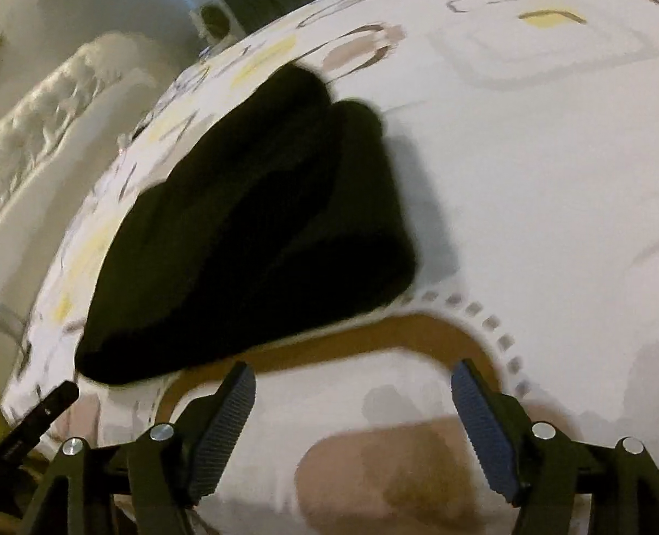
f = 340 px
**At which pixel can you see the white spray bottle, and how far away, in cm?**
I'd need a view that shows the white spray bottle, and this one doesn't.

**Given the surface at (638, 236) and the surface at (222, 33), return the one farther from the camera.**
The surface at (222, 33) is further away.

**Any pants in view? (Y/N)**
Y.

